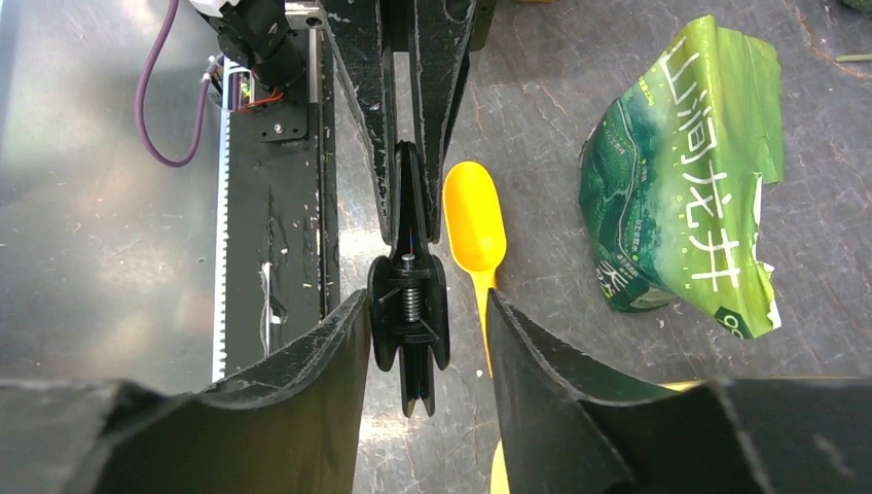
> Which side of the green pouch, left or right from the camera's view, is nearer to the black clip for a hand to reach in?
left
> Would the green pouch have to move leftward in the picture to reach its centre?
yes
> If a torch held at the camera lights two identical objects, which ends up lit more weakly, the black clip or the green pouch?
the green pouch
